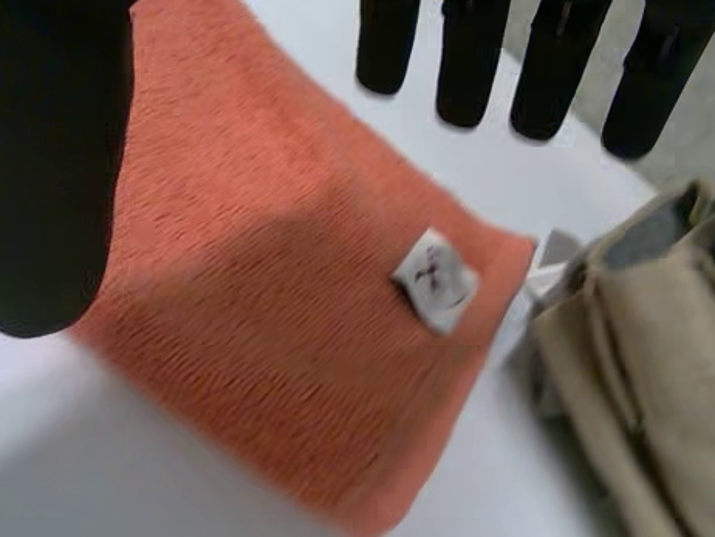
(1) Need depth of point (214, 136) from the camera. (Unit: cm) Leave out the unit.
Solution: 25.7
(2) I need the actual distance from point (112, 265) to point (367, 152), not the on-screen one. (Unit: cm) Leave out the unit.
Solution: 15.3
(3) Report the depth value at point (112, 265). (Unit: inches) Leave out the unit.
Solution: 7.6
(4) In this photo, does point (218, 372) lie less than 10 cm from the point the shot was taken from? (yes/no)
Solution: no
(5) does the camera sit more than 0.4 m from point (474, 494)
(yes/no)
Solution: no
